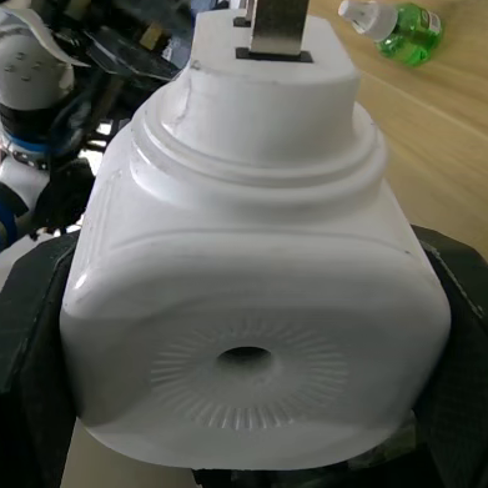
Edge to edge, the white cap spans 1 inch.
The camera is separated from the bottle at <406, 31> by 15 inches.
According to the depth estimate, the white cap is 15 inches from the camera.
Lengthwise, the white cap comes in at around 2 inches.
